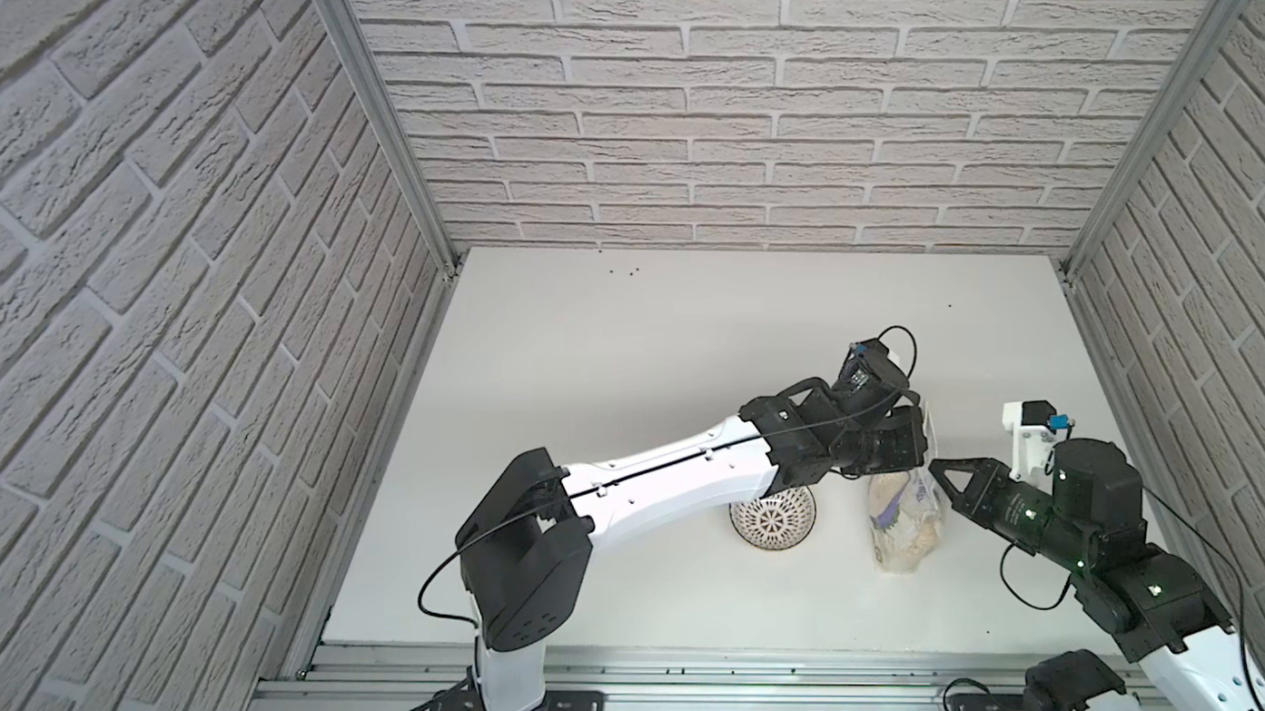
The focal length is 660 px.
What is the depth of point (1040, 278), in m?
1.23
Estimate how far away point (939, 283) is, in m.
1.22
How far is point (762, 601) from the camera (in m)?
0.86
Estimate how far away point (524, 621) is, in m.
0.46
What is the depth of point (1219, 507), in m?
0.90
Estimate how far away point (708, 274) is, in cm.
121.9
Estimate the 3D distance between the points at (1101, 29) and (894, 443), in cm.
68.7
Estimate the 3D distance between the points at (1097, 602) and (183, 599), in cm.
86.4
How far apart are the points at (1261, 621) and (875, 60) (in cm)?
89.7
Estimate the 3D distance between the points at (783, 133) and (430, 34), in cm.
53.3
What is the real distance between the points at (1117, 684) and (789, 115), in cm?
83.2
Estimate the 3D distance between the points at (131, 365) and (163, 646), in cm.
28.2
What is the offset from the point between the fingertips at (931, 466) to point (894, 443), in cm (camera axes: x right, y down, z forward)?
-6.2, -4.0, -7.4
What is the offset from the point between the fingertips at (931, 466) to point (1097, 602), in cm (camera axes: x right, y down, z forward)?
6.8, 6.4, -22.2
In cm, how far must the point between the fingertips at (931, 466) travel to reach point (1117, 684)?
26.7
